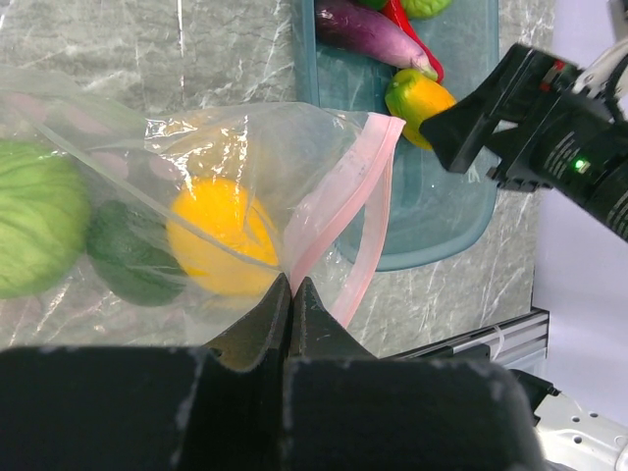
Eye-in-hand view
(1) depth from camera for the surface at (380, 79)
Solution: Around 44.3 cm
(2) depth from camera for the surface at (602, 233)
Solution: Around 63.0 cm
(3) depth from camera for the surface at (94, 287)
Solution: Around 30.1 cm
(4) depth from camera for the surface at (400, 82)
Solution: Around 40.5 cm
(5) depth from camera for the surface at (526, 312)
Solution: Around 68.3 cm
